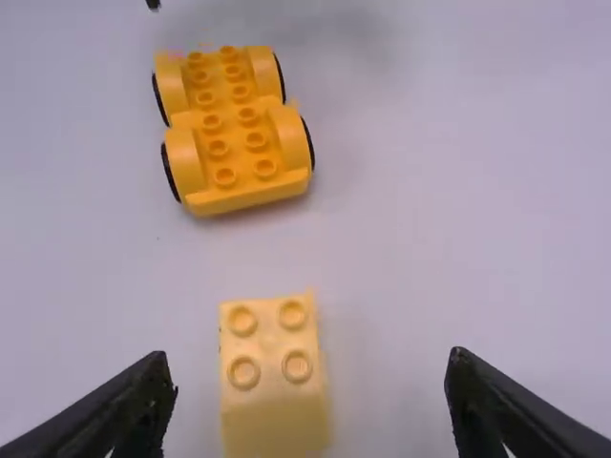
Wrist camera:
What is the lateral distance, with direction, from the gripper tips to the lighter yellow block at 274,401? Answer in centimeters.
Left 1.0 cm
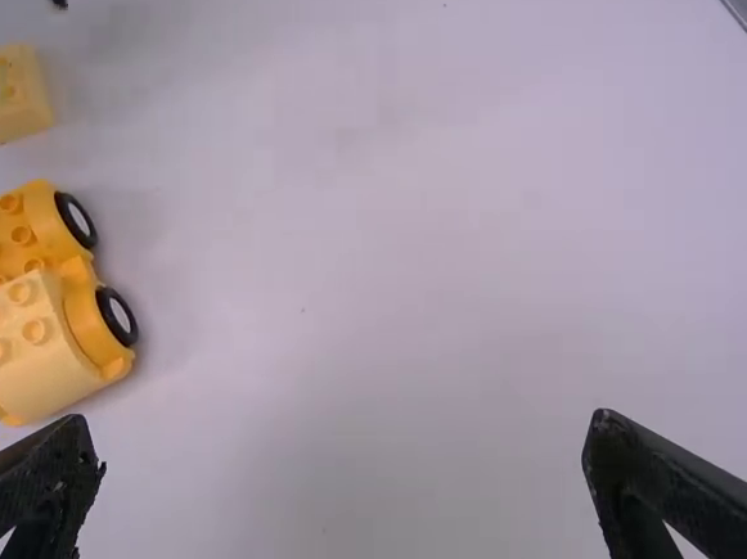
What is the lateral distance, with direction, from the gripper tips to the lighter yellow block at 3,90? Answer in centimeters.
Left 15.6 cm
